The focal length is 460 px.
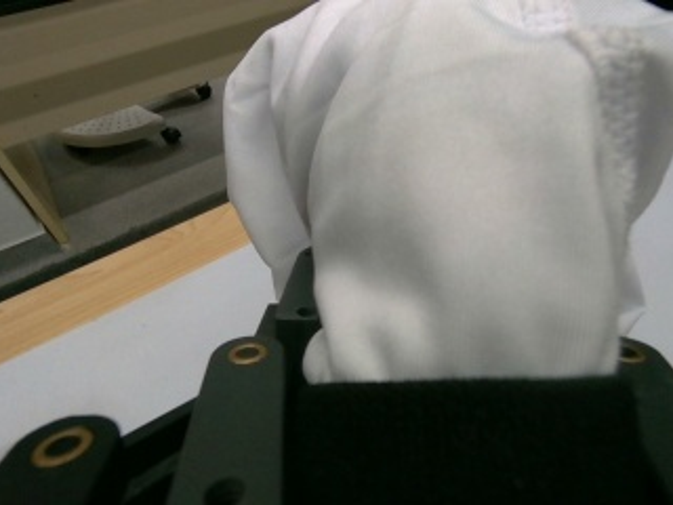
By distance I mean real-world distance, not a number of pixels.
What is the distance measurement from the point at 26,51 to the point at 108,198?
1.700ft

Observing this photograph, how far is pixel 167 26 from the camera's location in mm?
1248

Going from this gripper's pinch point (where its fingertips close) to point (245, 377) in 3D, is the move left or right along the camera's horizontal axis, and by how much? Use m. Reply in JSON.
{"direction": "left", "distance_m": 0.031}

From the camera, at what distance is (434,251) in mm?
69

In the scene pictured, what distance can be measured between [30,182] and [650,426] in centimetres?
155.8

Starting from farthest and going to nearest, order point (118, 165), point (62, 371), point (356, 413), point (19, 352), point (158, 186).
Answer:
point (118, 165) > point (158, 186) > point (19, 352) > point (62, 371) > point (356, 413)

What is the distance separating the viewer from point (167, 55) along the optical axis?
1.290 m

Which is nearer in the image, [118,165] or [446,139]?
[446,139]

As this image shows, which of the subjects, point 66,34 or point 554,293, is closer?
point 554,293

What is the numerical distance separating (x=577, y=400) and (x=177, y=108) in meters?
2.115

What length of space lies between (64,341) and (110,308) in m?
0.052

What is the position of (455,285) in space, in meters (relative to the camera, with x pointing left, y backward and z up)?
(-0.018, -0.068, -0.005)

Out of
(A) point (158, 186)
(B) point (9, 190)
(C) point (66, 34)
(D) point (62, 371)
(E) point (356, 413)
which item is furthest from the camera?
(A) point (158, 186)

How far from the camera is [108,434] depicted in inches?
2.66

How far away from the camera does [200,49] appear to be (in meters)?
1.326

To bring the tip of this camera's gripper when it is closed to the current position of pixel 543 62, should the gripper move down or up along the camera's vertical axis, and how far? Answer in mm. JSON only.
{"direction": "up", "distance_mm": 37}

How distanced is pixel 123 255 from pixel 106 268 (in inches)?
0.76

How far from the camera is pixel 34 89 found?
116.8 cm

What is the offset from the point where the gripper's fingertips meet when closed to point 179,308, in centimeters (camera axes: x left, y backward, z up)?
(14.2, -26.5, -3.8)

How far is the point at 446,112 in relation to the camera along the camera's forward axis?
0.071 metres

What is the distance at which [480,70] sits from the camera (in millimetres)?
71

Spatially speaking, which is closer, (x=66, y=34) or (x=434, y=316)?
(x=434, y=316)

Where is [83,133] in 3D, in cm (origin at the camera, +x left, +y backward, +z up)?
(89.7, -166.6, 42.2)

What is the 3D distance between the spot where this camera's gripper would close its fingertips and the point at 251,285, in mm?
287

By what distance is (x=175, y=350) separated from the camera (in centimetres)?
34.8

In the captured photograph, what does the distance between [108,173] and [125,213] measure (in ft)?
0.880

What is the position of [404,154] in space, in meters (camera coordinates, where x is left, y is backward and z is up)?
(-0.011, -0.072, 0.016)
